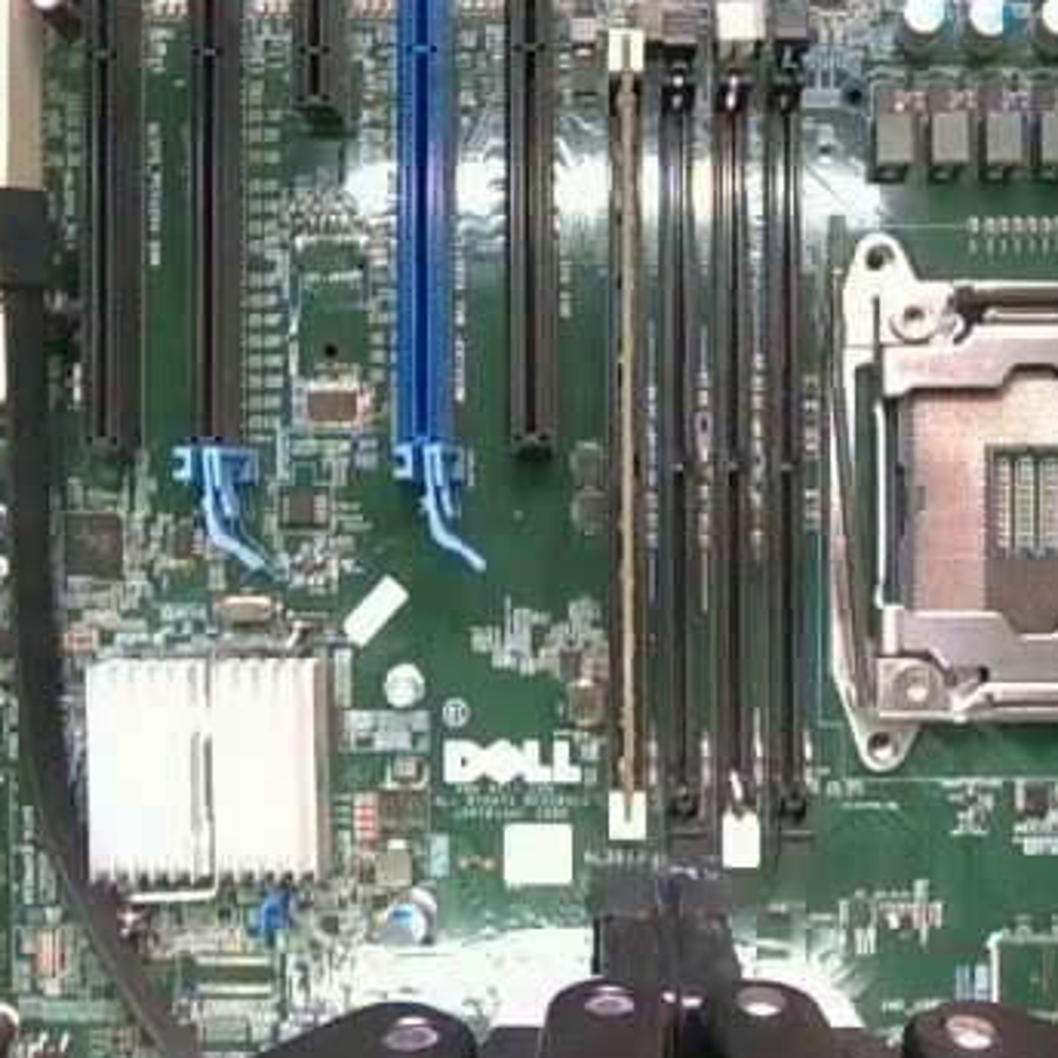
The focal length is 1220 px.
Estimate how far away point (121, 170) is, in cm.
23.4
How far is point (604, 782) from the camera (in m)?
0.235
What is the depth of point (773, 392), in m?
0.231
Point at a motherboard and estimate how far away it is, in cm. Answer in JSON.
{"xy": [659, 389], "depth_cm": 23.4}
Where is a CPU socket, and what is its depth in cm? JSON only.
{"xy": [1028, 425], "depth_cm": 23.1}
